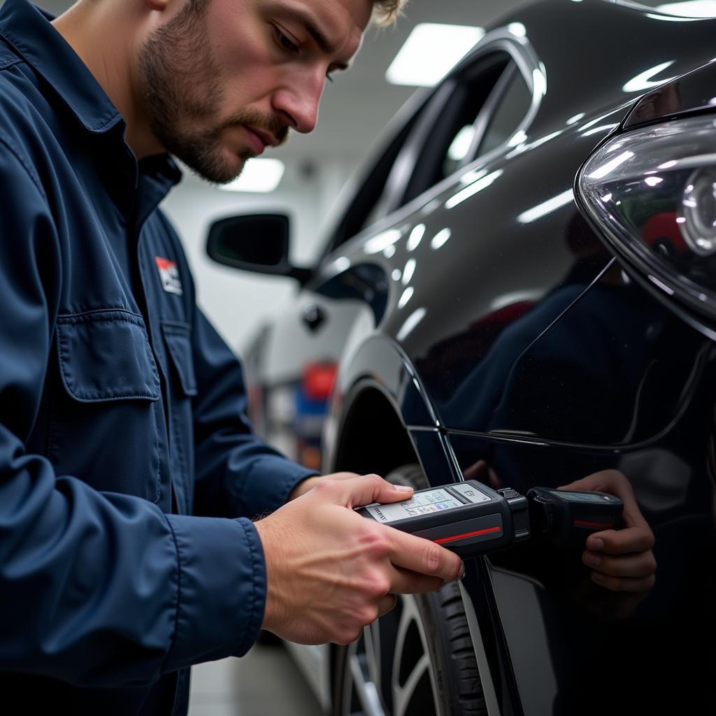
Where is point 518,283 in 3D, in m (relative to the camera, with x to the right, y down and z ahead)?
(0.16, -0.07, 0.69)

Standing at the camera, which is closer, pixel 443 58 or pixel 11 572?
pixel 11 572

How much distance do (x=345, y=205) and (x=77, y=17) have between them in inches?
42.4

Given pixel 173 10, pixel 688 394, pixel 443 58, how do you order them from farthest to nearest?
pixel 443 58 → pixel 173 10 → pixel 688 394

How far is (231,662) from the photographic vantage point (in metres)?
2.42

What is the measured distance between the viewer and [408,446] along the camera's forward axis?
42.0 inches

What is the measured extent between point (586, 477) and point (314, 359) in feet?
3.63

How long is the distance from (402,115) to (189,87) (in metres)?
0.87

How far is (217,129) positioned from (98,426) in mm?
474

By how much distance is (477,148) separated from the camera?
1.19 m

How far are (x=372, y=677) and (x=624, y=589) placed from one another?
27.4 inches

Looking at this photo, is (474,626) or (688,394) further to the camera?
(474,626)

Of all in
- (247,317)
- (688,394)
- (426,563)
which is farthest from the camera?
(247,317)

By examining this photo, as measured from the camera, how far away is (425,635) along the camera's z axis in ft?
2.69

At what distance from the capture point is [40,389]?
0.63 metres

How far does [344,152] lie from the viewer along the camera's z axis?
27.0 feet

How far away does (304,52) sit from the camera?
3.25ft

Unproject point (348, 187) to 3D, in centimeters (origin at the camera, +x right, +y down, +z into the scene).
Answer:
(-3, -48, 201)

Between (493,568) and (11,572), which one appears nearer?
(11,572)

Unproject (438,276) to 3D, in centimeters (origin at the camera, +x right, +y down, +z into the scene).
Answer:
(10, -10, 86)

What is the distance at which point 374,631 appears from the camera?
3.67 ft

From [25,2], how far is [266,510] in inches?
28.1

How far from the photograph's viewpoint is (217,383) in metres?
1.23
